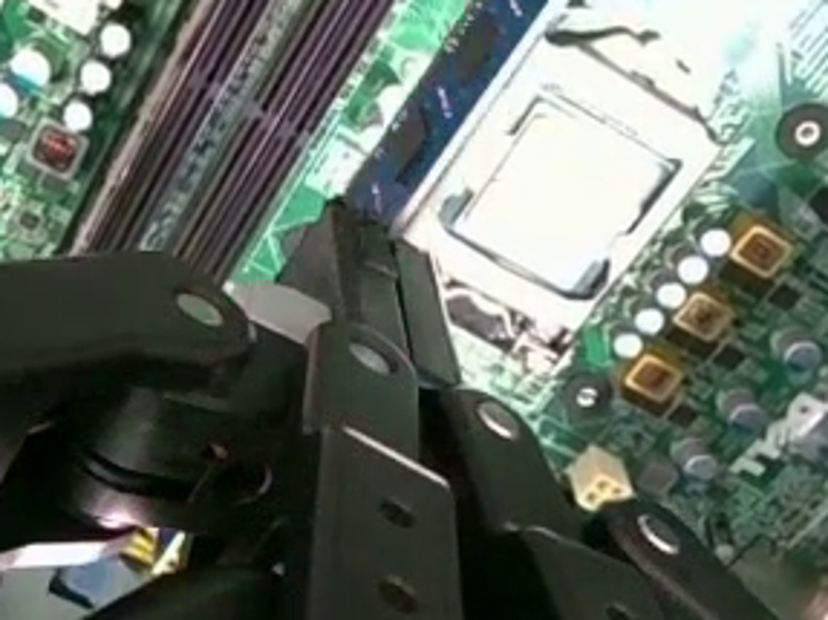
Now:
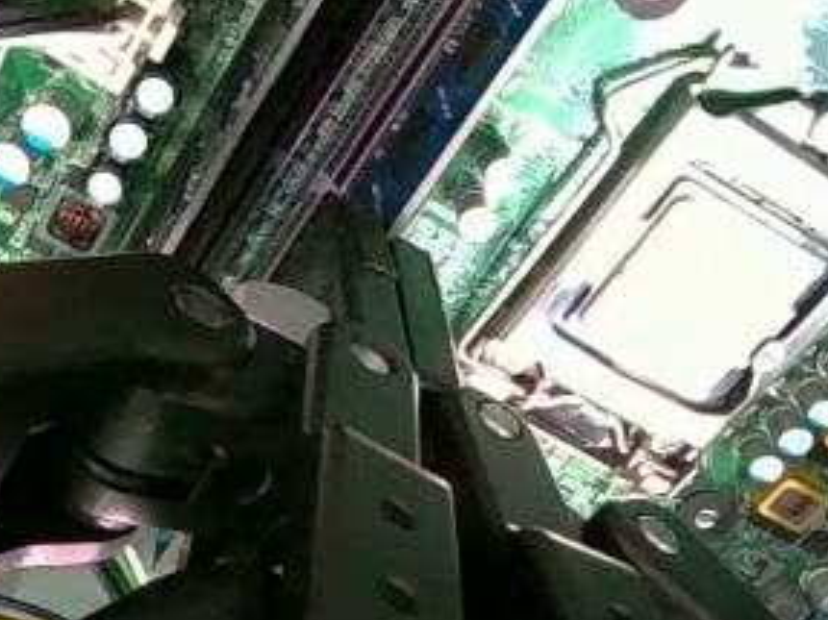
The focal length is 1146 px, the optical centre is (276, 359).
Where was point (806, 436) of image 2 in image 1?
[657, 316]
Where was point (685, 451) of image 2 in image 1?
[562, 335]
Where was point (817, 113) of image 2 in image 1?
[642, 45]
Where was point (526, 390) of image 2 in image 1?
hidden
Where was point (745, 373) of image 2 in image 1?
[604, 264]
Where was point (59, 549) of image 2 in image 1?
on the gripper
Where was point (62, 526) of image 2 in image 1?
on the gripper
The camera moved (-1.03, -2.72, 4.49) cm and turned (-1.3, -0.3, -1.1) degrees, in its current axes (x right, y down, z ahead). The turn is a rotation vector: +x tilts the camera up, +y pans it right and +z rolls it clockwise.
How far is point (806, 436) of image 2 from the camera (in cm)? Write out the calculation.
Match in image 1: (657, 316)
Lens distortion: small
Without the rotation = (657, 316) rotated by (1.3, 0.3, 1.1) degrees = (665, 297)
Disparity in x = 665 - 806 = -141 px
Pixels from centre = 665 - 276 = 389 px
Depth = (focal length * move right - pixels from centre * move ahead) / disparity = (1146 * (-1.03) - 389 * 4.49) / (-141) = (-1180.38 - 1746.61) / (-141) = -2926.99 / (-141) = 20.8 cm
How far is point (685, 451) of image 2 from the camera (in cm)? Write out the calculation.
Match in image 1: (562, 335)
Lens distortion: small
Without the rotation = (562, 335) rotated by (1.3, 0.3, 1.1) degrees = (569, 314)
Disparity in y = 314 - 451 = -137 px
Pixels from centre = 314 - 359 = -45 px
Depth = (focal length * move down - pixels from centre * move ahead) / disparity = (1146 * (-2.72) - (-45) * 4.49) / (-137) = (-3117.12 - (-202.05)) / (-137) = -2915.07 / (-137) = 21.3 cm
